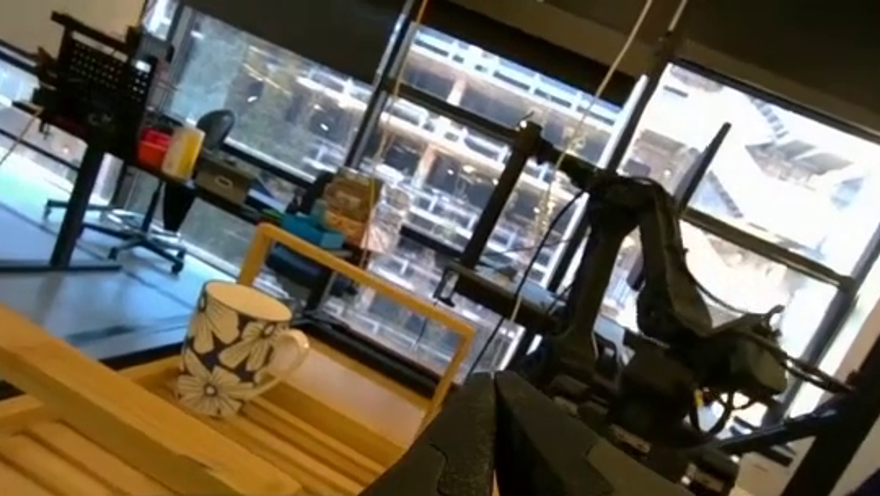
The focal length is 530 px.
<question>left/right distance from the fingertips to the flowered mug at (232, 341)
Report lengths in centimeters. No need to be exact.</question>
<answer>19 centimeters to the left, more or less.</answer>
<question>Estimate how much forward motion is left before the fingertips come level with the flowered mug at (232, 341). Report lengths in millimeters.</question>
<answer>Roughly 322 millimeters ahead of the tips.</answer>
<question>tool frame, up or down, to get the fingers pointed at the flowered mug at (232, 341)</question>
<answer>Move the gripper down.</answer>
